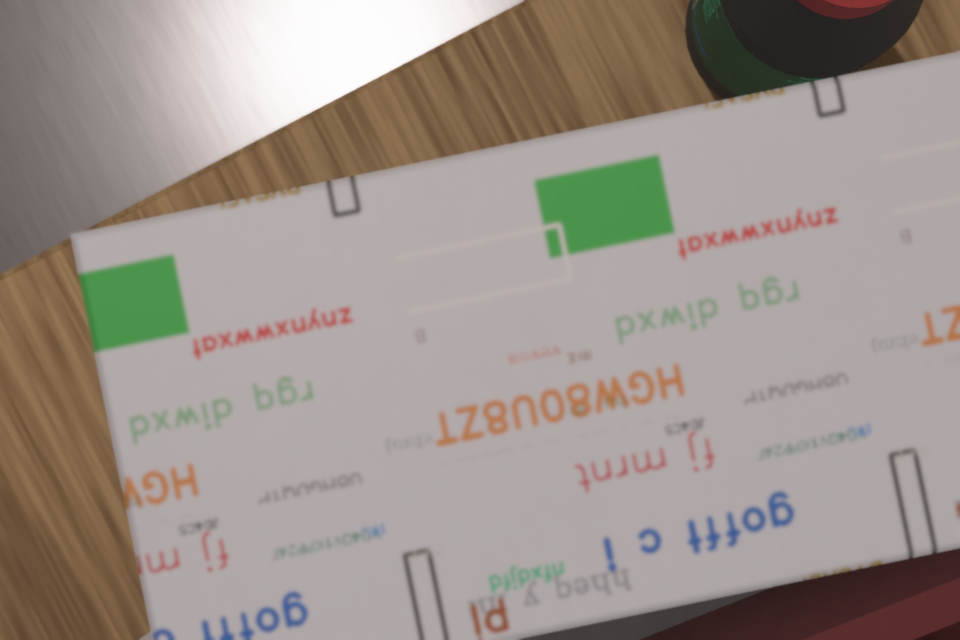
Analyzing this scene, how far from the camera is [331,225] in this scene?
0.22 metres

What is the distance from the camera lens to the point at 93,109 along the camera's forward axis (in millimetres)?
1241

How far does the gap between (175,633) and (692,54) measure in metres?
0.31

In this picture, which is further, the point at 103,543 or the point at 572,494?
the point at 103,543

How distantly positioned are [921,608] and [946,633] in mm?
78

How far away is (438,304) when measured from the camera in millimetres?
219

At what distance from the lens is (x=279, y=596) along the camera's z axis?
0.716ft

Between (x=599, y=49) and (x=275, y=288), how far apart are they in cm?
29.0

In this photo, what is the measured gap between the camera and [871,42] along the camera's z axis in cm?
40.9

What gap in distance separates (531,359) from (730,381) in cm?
2.3

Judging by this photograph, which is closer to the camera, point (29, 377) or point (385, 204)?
point (385, 204)

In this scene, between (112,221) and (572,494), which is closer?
(572,494)

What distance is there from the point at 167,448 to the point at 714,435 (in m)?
0.06

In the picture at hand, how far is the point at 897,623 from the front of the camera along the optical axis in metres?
0.42

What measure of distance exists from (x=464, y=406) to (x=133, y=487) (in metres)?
0.04

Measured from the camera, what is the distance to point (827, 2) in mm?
383

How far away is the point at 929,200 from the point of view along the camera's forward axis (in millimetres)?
219

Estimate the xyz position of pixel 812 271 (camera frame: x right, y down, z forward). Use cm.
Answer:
(3.9, -0.6, 21.9)

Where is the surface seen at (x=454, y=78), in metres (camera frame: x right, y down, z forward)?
(-0.007, -0.064, 0.495)

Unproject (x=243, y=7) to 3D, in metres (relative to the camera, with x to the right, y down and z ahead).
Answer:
(-0.158, -0.208, 1.241)

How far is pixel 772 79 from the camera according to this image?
44.0cm
